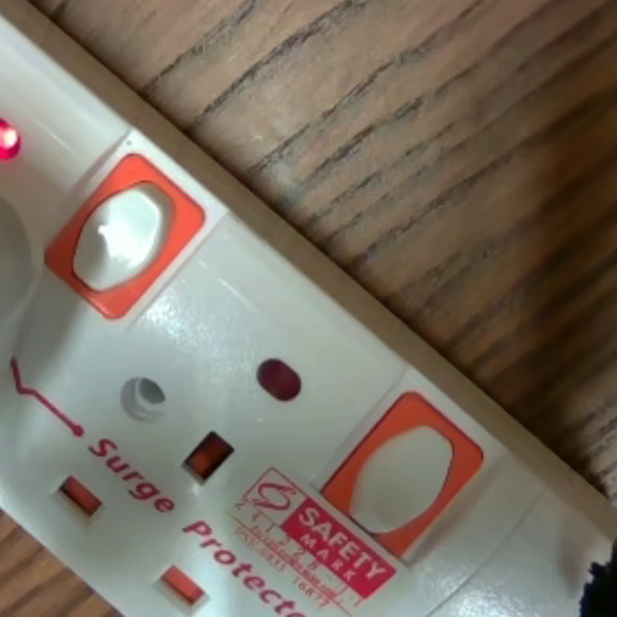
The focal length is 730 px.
Since the small red light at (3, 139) won't move, the orange-framed switch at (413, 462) must go to the left in the image to meet it.
the on-screen vertical direction for getting the orange-framed switch to the small red light is up
